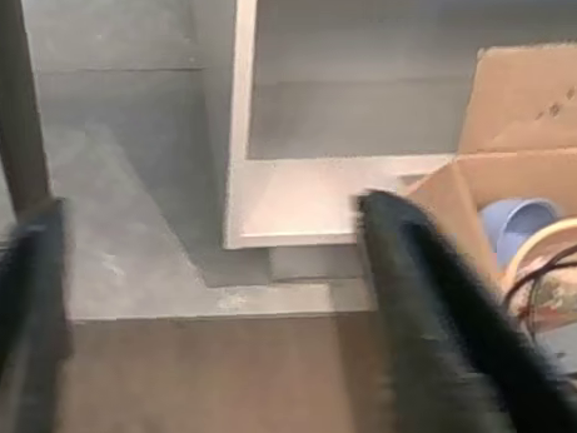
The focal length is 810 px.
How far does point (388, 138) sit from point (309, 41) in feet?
0.629

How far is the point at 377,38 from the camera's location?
1.175 m

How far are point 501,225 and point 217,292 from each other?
0.349 metres

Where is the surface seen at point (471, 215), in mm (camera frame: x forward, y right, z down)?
(812, 172, 0)

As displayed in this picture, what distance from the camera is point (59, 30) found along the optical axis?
58.21 inches

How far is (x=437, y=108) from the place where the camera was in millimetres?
1156

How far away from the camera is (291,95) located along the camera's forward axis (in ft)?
3.821

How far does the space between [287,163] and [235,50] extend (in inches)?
10.82

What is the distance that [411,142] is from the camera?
3.583ft

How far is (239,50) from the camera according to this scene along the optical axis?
2.520 ft

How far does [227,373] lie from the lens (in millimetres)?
917

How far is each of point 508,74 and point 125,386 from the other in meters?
0.515

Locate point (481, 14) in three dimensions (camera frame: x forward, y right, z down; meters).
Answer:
(1.169, 0.258, -0.277)

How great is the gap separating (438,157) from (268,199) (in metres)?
0.241

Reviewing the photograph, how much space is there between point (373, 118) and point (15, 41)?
1.905 feet

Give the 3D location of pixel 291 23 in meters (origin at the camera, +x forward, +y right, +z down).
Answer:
(1.151, 0.000, -0.270)

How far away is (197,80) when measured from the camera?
1.382 m

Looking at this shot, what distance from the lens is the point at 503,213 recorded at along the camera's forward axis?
2.905ft
